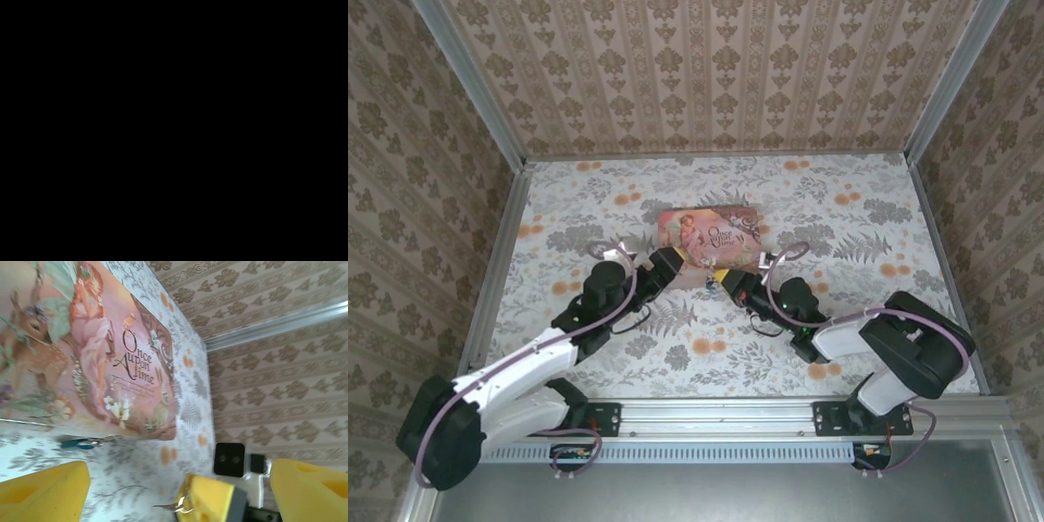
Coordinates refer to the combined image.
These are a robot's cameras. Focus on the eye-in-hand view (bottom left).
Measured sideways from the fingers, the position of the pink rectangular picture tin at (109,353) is 69 mm to the left.
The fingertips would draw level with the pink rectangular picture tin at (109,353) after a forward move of 137 mm.
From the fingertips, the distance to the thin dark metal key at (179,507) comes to 103 mm.
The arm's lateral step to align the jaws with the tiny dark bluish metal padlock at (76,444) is 103 mm to the left.
